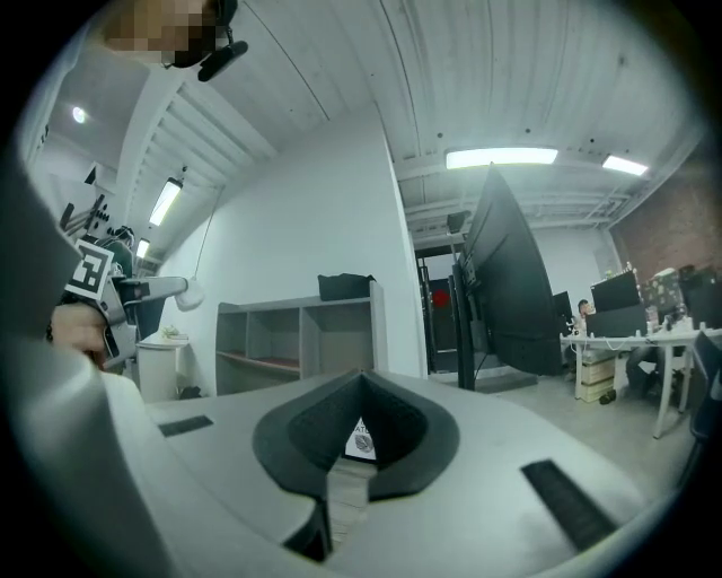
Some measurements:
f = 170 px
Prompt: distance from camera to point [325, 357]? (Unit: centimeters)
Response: Around 61 centimetres.

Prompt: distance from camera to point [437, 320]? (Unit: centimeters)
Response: Around 432 centimetres.

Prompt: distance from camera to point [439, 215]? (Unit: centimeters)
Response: Around 216 centimetres.

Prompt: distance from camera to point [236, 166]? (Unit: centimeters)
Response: Around 140 centimetres.

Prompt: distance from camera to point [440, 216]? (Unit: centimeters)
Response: Around 228 centimetres.

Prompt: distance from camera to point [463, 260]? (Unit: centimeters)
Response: Around 90 centimetres.

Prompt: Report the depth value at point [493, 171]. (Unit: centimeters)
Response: Looks like 43 centimetres.

